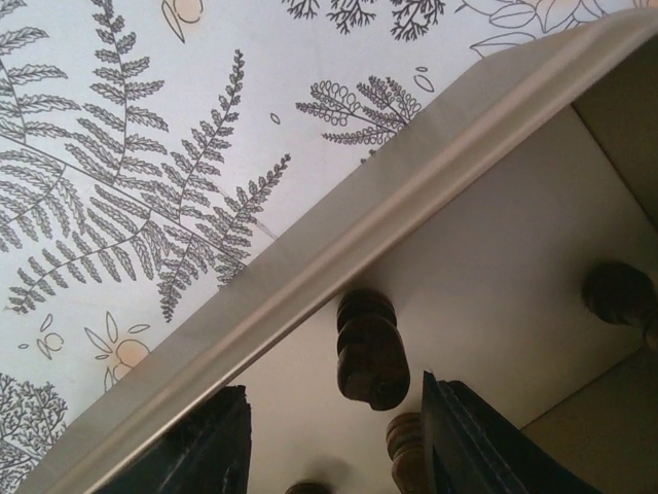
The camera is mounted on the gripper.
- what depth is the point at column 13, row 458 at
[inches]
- Roughly 5.9 in
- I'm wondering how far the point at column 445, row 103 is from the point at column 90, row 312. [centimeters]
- Roughly 11.7 cm
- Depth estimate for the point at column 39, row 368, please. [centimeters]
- Roughly 14.0 cm
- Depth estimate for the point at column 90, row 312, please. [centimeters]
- Roughly 13.3 cm
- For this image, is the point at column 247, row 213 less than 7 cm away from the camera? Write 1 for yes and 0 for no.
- 0
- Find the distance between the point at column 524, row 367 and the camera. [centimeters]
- Roughly 13.8 cm
